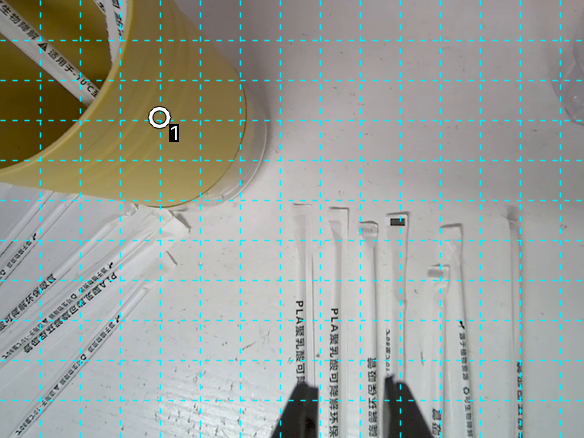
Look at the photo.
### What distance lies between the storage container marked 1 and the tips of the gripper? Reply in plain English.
Something like 140 millimeters.

